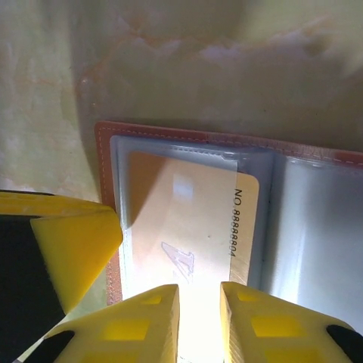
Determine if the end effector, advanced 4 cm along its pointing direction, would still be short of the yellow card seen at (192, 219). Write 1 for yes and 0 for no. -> 0
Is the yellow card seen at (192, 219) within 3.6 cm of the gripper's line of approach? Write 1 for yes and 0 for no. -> 1
